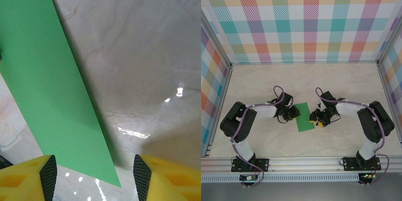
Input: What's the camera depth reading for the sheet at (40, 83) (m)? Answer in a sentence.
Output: The estimated depth of the sheet at (40, 83) from the camera is 0.116 metres.
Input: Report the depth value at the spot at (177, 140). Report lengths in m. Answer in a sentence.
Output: From the viewpoint of this photo, the spot at (177, 140) is 0.077 metres away.
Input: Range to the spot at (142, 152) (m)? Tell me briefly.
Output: The spot at (142, 152) is at a depth of 0.095 metres.
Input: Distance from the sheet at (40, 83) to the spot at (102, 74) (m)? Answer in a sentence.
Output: A straight line from the spot at (102, 74) to the sheet at (40, 83) would be 0.057 metres long.
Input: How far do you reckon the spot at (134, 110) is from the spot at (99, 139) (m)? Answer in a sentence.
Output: The spot at (134, 110) and the spot at (99, 139) are 0.040 metres apart.
